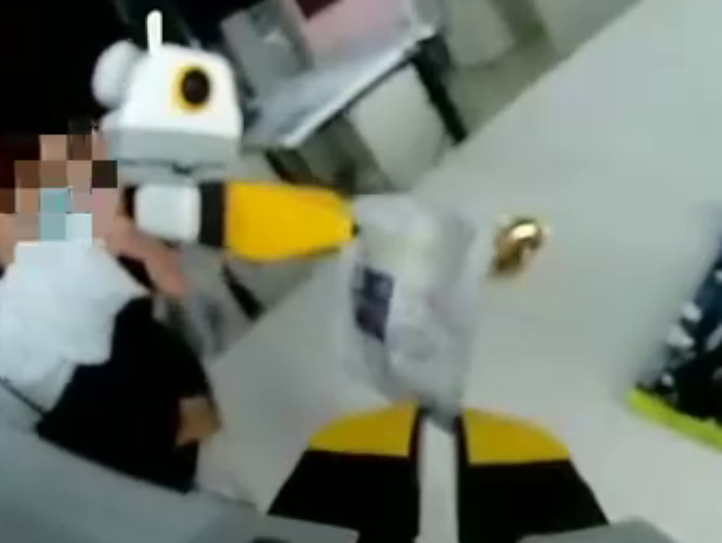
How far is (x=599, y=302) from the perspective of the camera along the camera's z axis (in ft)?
0.788

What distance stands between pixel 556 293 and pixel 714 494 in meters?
0.164

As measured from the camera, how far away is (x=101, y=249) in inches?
9.58

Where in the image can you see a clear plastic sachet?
[411, 306]

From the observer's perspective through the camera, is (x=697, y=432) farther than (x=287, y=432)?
No

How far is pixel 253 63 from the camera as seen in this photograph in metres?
3.928

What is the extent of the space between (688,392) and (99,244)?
32.0 centimetres

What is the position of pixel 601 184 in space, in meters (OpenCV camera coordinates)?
(0.188, -0.065, 0.317)

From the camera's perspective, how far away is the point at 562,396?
212mm

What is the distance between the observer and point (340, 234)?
14.8cm

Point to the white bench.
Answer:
[693, 135]

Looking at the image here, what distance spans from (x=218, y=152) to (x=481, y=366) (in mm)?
195

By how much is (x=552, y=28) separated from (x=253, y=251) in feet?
9.419

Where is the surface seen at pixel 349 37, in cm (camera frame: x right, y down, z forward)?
(-2.9, -36.5, 65.0)

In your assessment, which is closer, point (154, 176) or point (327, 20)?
point (154, 176)

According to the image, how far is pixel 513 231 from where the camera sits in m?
0.336

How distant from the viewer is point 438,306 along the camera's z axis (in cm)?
13.0

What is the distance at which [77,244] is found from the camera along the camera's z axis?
0.794ft

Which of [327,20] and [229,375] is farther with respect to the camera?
[327,20]
